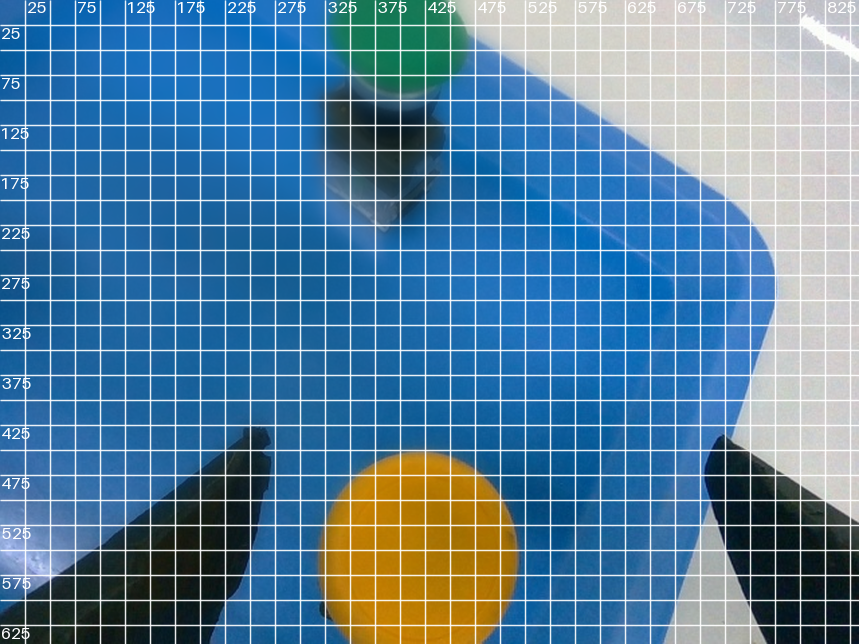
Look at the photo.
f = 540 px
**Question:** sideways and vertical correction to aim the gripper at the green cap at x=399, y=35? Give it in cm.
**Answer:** Left 2.1 centimetres; up 6.9 centimetres.

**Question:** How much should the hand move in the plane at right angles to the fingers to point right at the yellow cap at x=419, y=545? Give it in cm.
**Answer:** Left 1.2 centimetres; down 1.3 centimetres.

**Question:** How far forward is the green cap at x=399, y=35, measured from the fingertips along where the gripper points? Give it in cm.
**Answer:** 8.7 centimetres.

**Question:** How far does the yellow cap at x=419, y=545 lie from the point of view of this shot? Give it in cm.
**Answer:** 9.9 centimetres.

